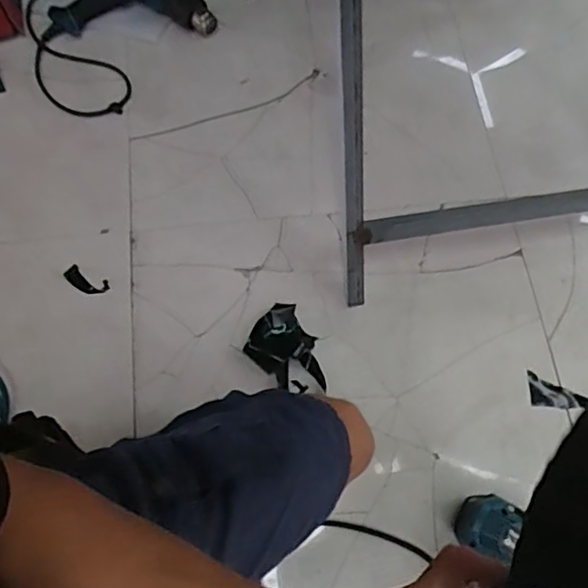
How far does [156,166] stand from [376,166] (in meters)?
0.346

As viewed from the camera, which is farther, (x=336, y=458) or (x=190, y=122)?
(x=190, y=122)

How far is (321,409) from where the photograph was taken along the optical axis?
66.9cm

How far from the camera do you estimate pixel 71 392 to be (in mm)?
789

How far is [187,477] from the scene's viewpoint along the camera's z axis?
523 millimetres

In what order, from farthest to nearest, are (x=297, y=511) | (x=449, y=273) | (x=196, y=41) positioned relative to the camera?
(x=196, y=41), (x=449, y=273), (x=297, y=511)

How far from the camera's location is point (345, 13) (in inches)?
24.87

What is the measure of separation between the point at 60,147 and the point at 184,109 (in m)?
0.205

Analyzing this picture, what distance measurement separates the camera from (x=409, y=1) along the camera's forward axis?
106.4 centimetres

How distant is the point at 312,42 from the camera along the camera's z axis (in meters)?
1.030

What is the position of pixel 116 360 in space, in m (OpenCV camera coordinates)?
(-0.242, 0.091, 0.811)

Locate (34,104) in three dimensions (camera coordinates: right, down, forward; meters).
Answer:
(-0.414, -0.304, 0.951)

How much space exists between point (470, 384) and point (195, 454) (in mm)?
438

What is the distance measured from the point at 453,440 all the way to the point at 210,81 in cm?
67.1

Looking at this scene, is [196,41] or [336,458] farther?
[196,41]

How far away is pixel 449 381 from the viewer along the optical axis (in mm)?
821

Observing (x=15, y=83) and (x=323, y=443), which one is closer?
(x=323, y=443)

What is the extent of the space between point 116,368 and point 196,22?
1.916ft

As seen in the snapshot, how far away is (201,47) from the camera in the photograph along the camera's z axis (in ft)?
3.207

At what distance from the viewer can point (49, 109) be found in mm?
951

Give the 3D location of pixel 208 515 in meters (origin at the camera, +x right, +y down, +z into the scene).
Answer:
(-0.075, 0.195, 0.520)

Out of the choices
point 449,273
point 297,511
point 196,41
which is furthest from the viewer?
point 196,41

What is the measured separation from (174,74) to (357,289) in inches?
18.33
